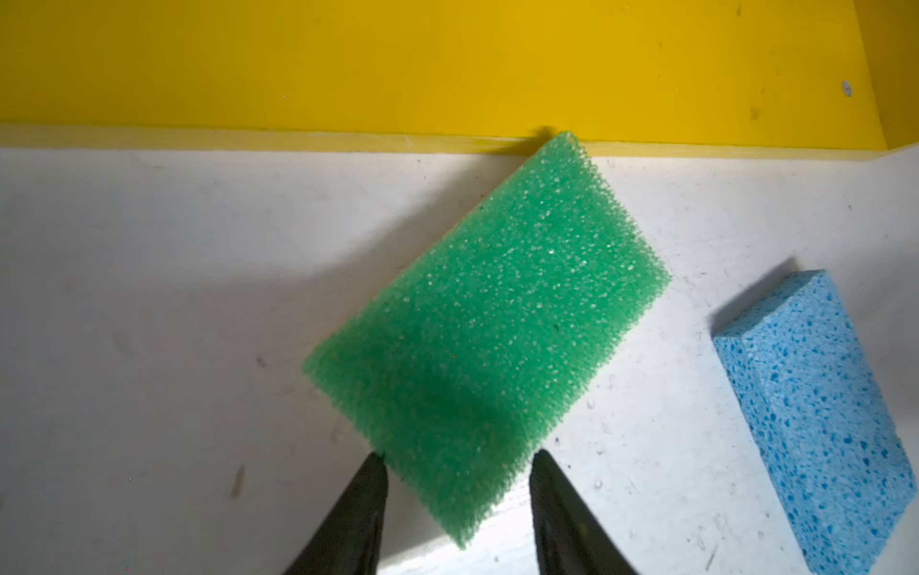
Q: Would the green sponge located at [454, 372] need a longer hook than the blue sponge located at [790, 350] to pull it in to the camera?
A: no
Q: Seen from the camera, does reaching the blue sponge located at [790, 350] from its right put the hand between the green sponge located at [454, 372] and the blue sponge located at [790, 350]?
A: no
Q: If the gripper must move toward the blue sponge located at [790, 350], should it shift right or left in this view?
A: right
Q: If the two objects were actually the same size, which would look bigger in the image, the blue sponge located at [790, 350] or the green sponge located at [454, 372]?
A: the green sponge
